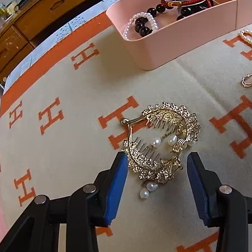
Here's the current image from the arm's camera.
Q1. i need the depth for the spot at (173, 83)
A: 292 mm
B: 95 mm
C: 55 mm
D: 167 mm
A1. D

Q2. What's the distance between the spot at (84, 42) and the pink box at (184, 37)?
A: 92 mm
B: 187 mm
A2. B

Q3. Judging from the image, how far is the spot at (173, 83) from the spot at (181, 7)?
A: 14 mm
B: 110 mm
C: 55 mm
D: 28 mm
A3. B

